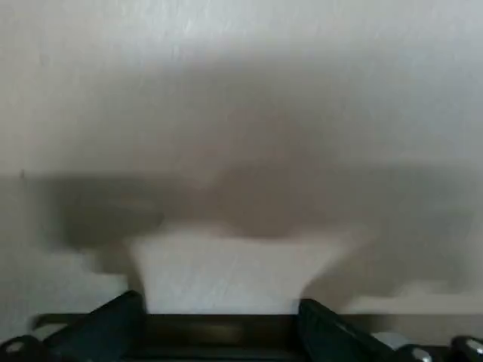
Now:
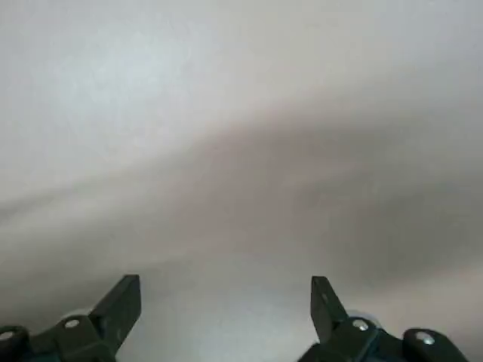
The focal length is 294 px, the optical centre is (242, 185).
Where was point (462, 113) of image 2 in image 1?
out of view
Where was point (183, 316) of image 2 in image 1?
[135, 140]
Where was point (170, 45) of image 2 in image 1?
out of view
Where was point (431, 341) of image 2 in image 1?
on the gripper
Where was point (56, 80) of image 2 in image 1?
out of view
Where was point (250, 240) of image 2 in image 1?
out of view
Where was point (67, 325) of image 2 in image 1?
on the gripper
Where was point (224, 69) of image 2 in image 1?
out of view
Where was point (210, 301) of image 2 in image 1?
[232, 105]
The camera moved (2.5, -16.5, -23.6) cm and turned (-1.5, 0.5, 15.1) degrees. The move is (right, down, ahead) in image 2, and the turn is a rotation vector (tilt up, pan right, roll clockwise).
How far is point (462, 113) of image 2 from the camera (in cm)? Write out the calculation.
In image 1: out of view, so can't triangulate
Estimated depth ≈ 28.1 cm
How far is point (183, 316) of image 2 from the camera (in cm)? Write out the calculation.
In image 1: (135, 140)
Lens distortion: small
With the camera's turn undone = (135, 140) rotated by (1.5, -0.5, -15.1) degrees = (123, 162)
Shift in y = 162 - 316 = -154 px
Pixels from centre = 162 - 185 = -23 px
Depth = (focal length × move down - pixels from centre × move ahead) / shift = (294 × (-16.5) - (-23) × (-23.6)) / (-154) = (-4851 - 542.8) / (-154) = -5393.8 / (-154) = 35.0 cm
